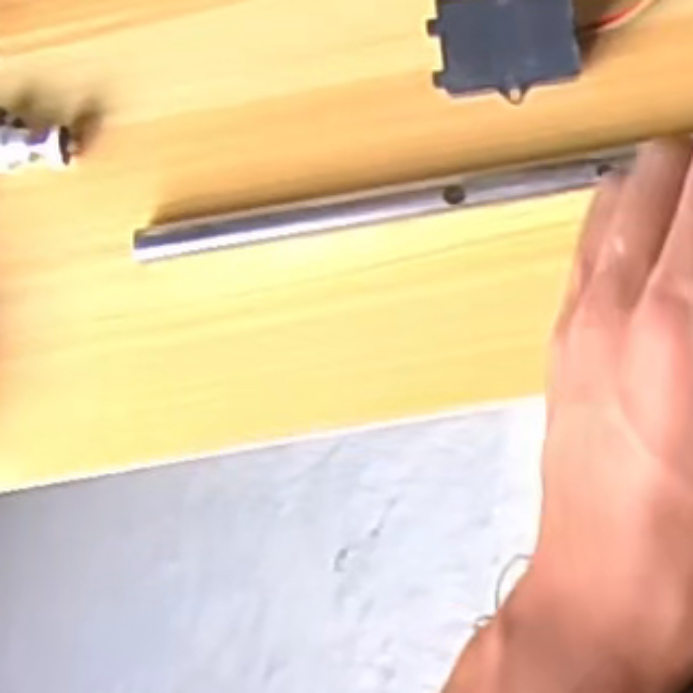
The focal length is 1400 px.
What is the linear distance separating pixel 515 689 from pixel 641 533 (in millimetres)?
51

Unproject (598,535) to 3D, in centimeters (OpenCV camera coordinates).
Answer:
(6.4, 4.7, 35.9)

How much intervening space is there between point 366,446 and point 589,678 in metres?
0.959

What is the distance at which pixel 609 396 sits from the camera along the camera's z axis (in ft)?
1.169

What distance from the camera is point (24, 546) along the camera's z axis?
4.496ft

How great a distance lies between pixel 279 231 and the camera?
638mm

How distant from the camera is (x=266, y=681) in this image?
135.1 cm

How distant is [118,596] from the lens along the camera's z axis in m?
1.368

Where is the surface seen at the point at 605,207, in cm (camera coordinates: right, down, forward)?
(7.2, -3.9, 38.7)

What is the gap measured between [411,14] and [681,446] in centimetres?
33.9

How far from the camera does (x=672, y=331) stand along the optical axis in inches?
13.54

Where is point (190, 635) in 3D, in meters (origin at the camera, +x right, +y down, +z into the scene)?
(-0.149, 0.274, 1.364)

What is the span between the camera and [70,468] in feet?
2.410

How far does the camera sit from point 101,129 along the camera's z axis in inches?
26.33

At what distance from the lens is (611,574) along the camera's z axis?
13.98 inches

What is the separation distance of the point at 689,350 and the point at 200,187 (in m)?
0.370
